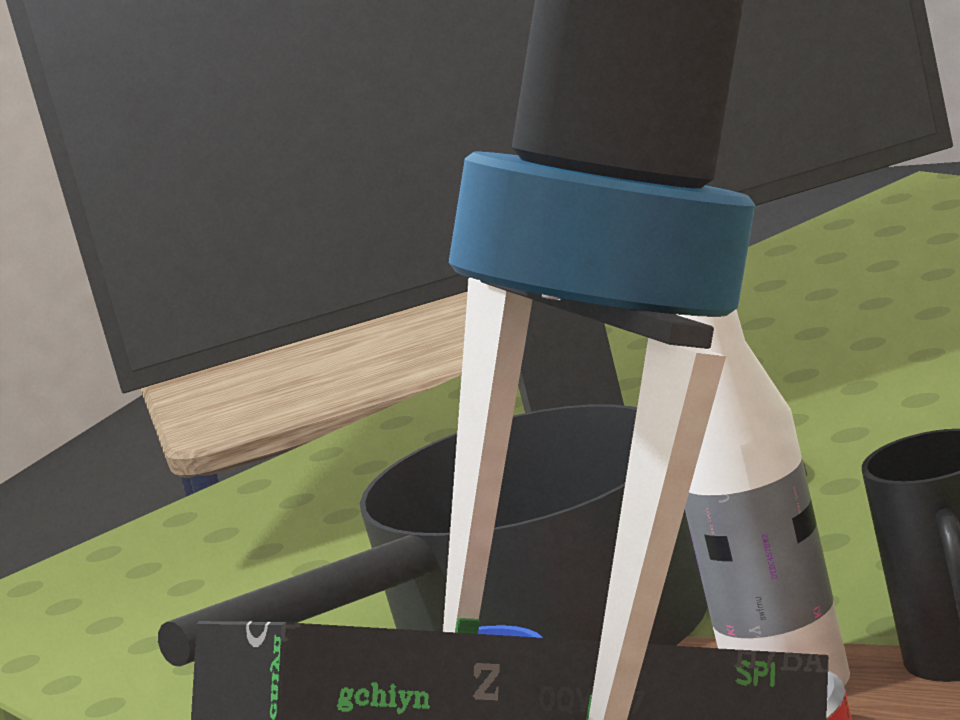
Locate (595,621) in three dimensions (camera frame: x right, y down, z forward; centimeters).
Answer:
(5.8, 13.2, 149.7)

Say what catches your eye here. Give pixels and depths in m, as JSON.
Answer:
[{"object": "bottle", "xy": [758, 517], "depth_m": 1.392}]

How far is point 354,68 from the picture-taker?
5.446ft

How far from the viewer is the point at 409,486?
1614 millimetres

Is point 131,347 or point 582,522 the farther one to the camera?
point 131,347

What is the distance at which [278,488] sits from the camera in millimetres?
1920

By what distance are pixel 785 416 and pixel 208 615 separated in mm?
287

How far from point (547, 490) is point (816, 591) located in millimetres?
265

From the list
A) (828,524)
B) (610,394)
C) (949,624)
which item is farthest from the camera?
(610,394)

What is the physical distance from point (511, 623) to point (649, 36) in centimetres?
76.9

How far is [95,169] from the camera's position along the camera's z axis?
64.72 inches

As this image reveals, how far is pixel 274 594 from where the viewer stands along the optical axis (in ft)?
4.651

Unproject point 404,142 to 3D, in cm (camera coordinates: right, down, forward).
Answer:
(-4.3, -12.3, 167.7)

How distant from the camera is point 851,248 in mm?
2113

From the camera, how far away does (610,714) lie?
0.757 m

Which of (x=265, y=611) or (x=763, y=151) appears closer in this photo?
(x=265, y=611)

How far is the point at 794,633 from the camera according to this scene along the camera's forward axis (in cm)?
141.1

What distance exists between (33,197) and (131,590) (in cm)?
296.5
